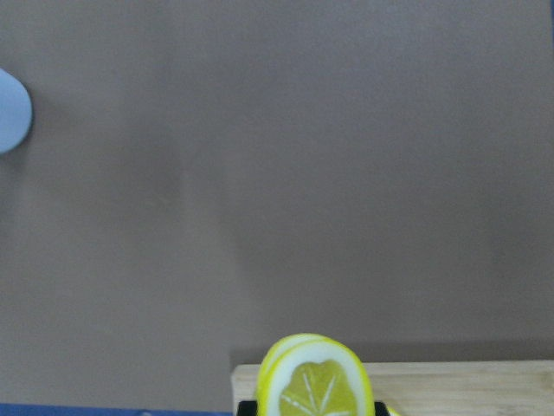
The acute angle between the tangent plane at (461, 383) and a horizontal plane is 3 degrees.
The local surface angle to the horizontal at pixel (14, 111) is 88 degrees.
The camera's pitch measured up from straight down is 8 degrees.
